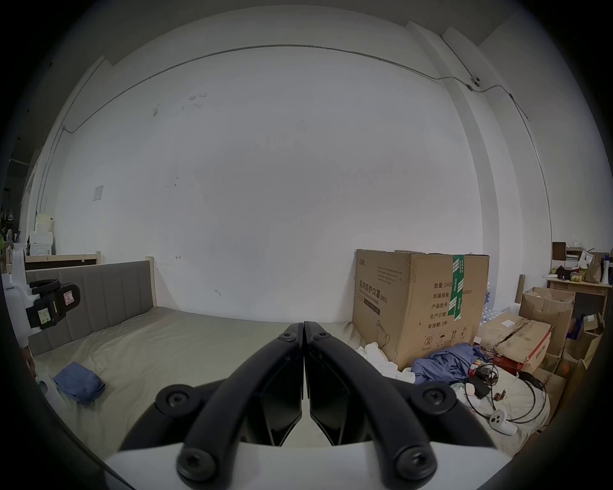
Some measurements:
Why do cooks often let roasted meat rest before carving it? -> Resting lets the juices settle back into the meat, so less is lost when it is cut.
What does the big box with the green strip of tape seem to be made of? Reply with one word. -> Cardboard
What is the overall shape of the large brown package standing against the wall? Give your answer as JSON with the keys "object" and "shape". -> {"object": "large brown package", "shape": "box-shaped"}
I need the actual distance from the crumpled blue garment at x=444, y=361 to the point at x=426, y=110, not the on-screen one. -> 202.9 cm
Along the viewing direction, how far away is the point at x=168, y=201? -> 110.0 cm
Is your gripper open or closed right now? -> Your gripper is closed, with its fingertips touching.
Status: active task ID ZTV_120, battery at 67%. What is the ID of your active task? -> It's ZTV_120.
In this picture, how far from the camera is the crumpled blue garment at x=444, y=361? -> 46.8 cm
